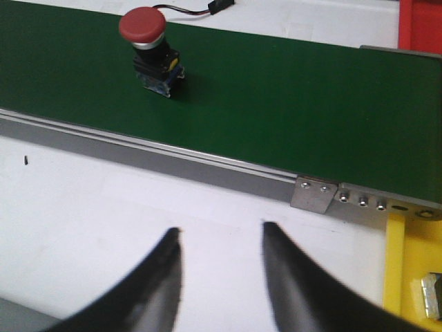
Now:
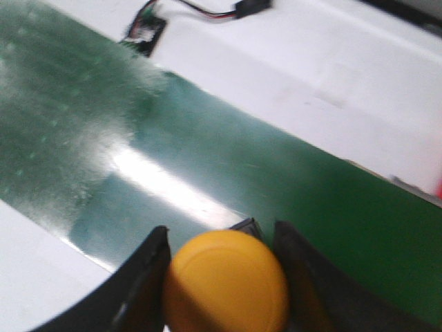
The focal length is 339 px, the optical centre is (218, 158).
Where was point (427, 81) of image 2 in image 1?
[357, 19]
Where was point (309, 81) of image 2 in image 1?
[277, 37]
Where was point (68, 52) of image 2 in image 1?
[105, 31]
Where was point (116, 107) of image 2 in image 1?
hidden
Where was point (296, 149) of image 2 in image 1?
[285, 45]
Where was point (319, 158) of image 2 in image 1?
[302, 46]
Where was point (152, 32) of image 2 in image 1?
hidden
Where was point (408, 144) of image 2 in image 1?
hidden
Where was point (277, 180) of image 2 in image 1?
[278, 65]
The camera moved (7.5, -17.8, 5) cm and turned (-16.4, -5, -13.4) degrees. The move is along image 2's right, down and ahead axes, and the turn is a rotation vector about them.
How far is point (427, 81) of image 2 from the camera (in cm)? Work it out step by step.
In image 1: (357, 19)
Lens distortion: small
With the camera's turn undone = (357, 19) rotated by (16.4, 5, 13.4) degrees = (469, -72)
Parallax in y = -72 - 81 = -153 px
Pixels from centre = -72 - 158 = -230 px
Depth = (focal length · move down - pixels from centre · move ahead) / parallax = (339 · (-17.8) - (-230) · 5) / (-153) = (-6034.2 - (-1150)) / (-153) = -4884.2 / (-153) = 31.9 cm
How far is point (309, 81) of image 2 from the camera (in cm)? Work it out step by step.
In image 1: (277, 37)
Lens distortion: small
With the camera's turn undone = (277, 37) rotated by (16.4, 5, 13.4) degrees = (364, -67)
Parallax in y = -67 - 81 = -148 px
Pixels from centre = -67 - 158 = -225 px
Depth = (focal length · move down - pixels from centre · move ahead) / parallax = (339 · (-17.8) - (-225) · 5) / (-148) = (-6034.2 - (-1125)) / (-148) = -4909.2 / (-148) = 33.2 cm
